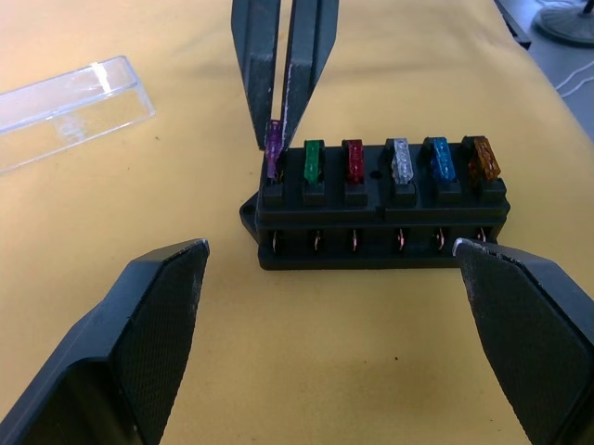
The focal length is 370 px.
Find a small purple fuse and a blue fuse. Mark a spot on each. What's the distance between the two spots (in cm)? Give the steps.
Small purple fuse: pixel (273, 152), depth ≈ 13.7 cm
Blue fuse: pixel (442, 164), depth ≈ 13.4 cm
Offset in the image plane ≈ 6.3 cm
Depth offset = 13.7 - 13.4 = 0.3 cm
Straight-line distance = √(offset in the image plane² + depth offset²) = √(6.3² + 0.3²) = 6.3 cm
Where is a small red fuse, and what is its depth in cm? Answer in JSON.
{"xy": [355, 171], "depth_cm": 13.5}
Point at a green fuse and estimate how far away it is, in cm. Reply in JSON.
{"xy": [314, 147], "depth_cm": 14.1}
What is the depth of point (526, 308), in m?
0.071
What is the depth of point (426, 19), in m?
0.277
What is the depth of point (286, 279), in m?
0.153
